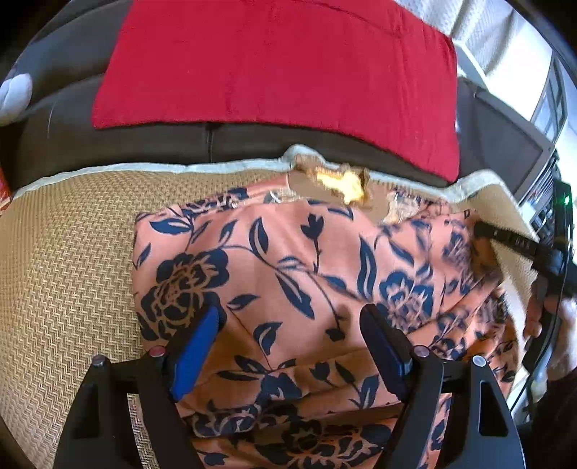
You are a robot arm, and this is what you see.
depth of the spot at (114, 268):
0.177 m
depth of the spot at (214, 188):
0.273 m
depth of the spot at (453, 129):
0.443 m
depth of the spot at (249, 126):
0.332 m
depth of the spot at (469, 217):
0.228 m
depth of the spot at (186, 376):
0.070 m
